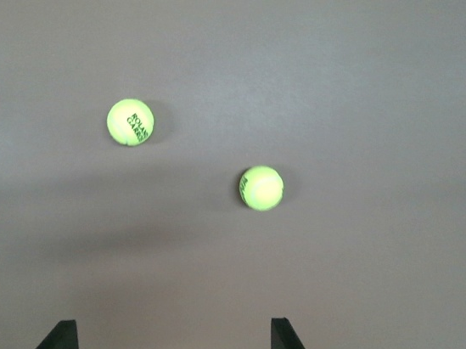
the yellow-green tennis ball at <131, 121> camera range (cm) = 47.2
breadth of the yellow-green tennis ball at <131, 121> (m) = 0.067
